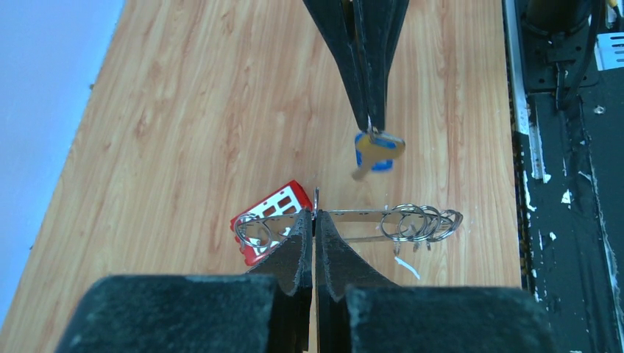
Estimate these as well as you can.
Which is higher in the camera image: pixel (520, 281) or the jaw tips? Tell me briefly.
The jaw tips are higher in the camera image.

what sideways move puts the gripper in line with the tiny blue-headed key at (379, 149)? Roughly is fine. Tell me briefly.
Estimate: 34 mm right.

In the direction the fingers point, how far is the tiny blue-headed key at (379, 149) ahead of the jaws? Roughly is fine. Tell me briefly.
37 mm ahead.

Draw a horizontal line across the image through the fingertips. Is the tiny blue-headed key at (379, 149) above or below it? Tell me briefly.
The tiny blue-headed key at (379, 149) appears above the fingertips in the image.

